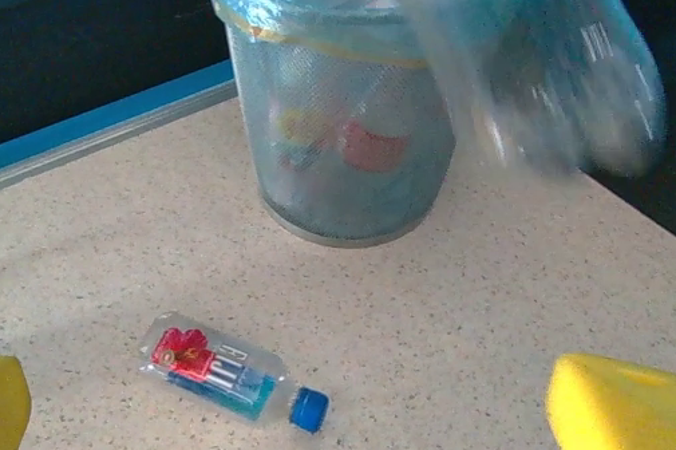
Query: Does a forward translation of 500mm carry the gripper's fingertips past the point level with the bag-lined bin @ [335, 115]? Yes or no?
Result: Yes
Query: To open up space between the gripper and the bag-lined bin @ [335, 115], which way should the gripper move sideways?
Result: Left
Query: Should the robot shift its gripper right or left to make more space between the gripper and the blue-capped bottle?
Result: Right
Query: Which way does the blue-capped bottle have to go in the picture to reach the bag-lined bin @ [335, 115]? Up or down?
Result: Up
